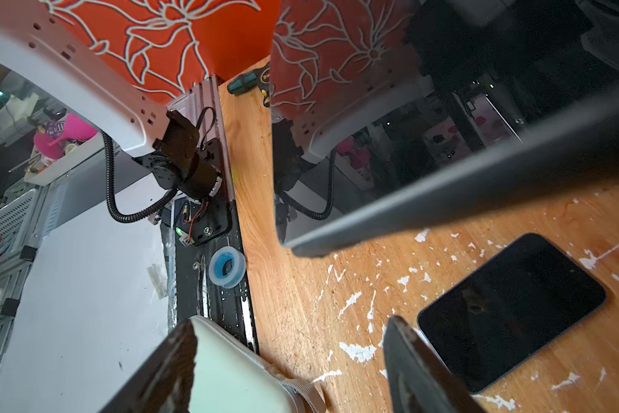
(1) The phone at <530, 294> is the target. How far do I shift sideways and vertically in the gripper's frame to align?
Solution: Move the gripper 22.3 centimetres to the right and 12.7 centimetres down.
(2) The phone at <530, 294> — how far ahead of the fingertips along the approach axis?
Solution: 12.1 centimetres or so.
